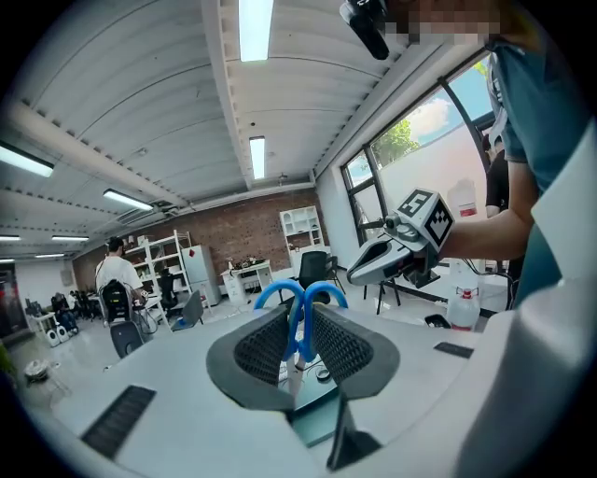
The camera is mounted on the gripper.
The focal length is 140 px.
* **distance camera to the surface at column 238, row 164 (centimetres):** 387
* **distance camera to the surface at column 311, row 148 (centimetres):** 403
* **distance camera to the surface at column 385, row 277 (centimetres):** 27
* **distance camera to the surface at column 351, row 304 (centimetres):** 300
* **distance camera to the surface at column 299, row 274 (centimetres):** 285
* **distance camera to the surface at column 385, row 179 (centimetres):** 326
